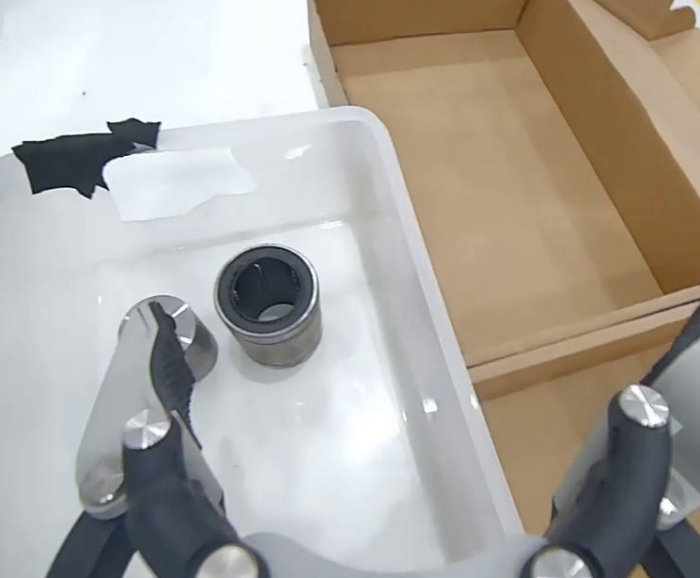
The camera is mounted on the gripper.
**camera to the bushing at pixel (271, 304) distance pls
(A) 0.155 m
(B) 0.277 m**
B

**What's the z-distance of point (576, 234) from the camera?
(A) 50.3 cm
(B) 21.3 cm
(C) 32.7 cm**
C

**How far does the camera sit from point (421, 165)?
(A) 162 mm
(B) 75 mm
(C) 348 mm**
C

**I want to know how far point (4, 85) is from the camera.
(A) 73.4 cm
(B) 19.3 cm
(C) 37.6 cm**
C

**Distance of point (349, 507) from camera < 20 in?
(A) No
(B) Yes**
B

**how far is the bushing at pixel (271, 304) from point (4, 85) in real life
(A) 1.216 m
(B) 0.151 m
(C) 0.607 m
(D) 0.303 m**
D

